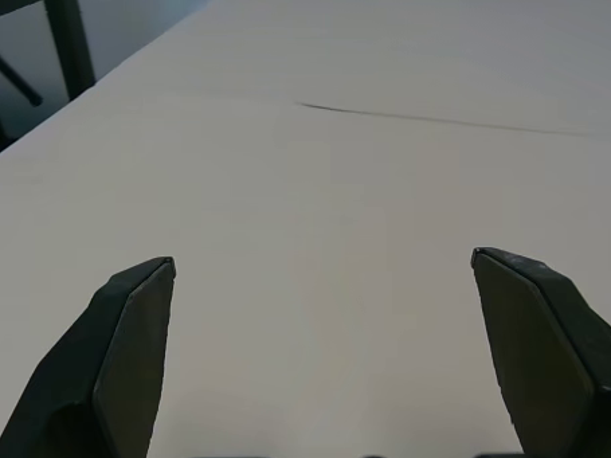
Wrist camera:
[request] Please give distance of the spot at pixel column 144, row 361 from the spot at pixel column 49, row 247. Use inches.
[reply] 8.0 in
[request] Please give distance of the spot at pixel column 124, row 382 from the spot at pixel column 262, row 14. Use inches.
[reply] 26.3 in
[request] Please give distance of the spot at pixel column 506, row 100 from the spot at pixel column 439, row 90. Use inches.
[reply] 2.2 in
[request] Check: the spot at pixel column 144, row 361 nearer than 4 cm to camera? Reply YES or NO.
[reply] NO
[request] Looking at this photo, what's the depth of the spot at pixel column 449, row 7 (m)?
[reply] 0.714 m
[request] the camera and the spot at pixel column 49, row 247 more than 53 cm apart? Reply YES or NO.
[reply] NO
